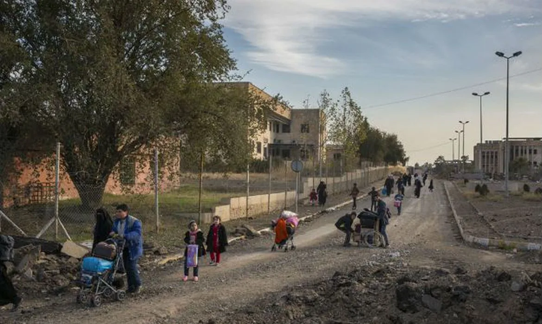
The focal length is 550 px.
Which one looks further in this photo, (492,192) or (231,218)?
(492,192)

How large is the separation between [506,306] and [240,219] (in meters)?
15.5

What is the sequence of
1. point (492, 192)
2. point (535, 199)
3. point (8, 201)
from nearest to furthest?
point (8, 201) → point (535, 199) → point (492, 192)

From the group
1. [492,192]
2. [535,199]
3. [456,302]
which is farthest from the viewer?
[492,192]

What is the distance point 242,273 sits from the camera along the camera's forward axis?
11.2 metres

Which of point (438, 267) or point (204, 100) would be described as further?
point (204, 100)

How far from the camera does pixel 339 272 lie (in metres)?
10.3

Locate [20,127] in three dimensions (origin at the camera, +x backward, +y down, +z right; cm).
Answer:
(-1583, -98, -721)

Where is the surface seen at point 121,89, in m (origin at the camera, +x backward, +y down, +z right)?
(-15.66, -2.06, -4.25)

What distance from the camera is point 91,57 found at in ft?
49.8

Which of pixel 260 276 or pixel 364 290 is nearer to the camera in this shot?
pixel 364 290

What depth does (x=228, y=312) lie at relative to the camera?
8031 millimetres

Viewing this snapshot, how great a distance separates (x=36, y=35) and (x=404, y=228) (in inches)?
557

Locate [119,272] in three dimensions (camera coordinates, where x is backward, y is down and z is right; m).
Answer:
(-9.03, 1.81, -2.49)

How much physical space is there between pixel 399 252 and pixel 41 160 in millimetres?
10939

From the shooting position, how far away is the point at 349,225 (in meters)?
15.6

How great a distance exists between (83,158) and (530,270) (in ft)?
42.3

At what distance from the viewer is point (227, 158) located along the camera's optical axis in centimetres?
2069

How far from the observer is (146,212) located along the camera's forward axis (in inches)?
744

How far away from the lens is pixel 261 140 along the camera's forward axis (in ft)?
226

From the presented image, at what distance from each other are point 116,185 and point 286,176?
950 cm

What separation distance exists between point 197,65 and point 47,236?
809cm

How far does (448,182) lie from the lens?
76.2 metres
